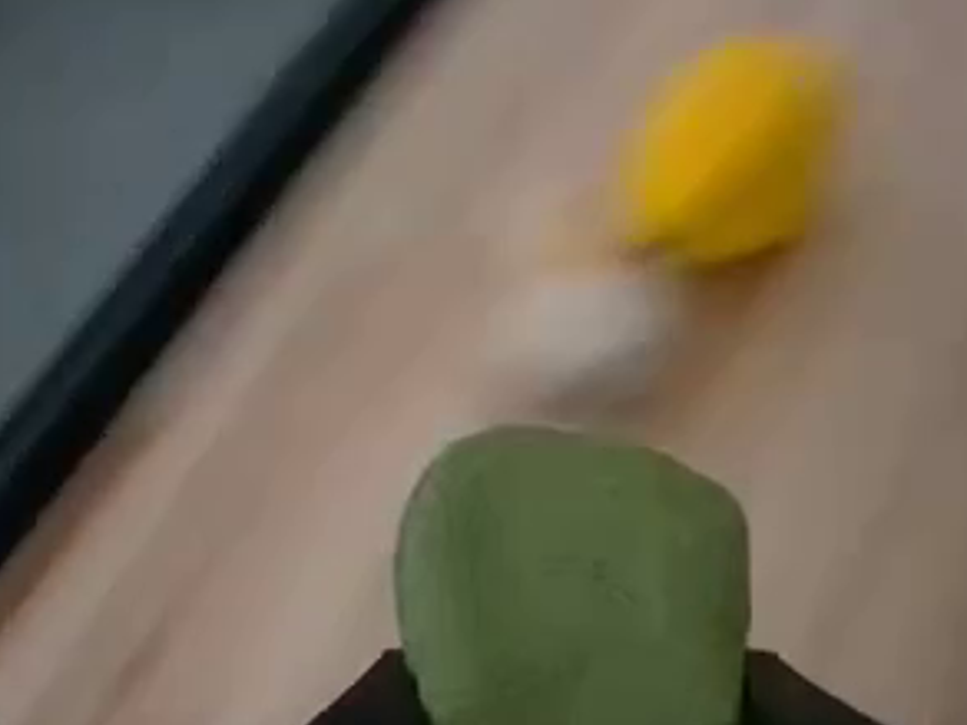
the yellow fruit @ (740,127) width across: 5 centimetres
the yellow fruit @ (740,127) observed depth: 25 centimetres
